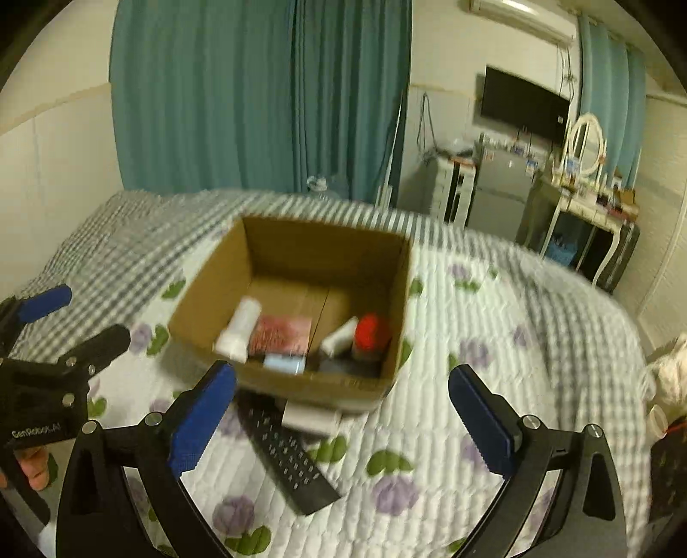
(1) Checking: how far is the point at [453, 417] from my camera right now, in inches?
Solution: 9.6in
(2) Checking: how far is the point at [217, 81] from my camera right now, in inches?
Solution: 38.3in
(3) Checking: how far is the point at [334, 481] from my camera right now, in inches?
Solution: 8.5in
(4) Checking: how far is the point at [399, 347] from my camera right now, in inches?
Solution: 8.3in
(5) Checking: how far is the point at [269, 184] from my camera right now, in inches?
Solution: 72.5in
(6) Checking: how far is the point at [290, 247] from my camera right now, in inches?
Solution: 14.2in
